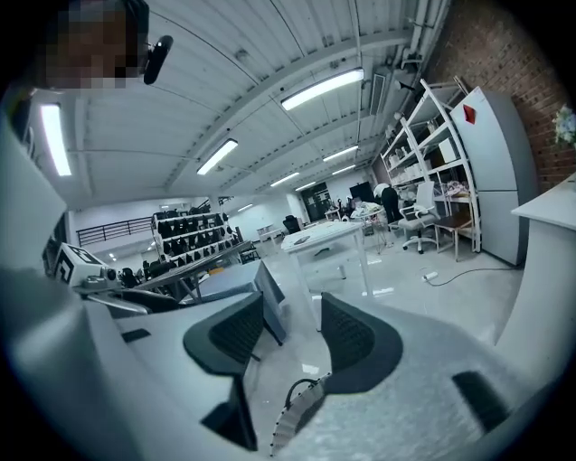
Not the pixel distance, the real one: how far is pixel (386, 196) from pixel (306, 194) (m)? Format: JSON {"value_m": 3.13}
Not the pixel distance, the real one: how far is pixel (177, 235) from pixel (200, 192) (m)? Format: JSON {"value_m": 1.83}
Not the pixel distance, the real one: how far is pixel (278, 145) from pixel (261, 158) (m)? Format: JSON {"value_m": 0.70}
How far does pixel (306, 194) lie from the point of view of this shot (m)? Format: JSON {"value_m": 5.15}
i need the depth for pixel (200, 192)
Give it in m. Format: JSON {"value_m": 3.87}
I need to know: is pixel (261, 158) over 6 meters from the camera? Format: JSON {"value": false}
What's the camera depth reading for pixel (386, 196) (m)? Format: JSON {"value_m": 2.39}
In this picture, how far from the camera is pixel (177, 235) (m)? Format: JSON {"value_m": 2.67}
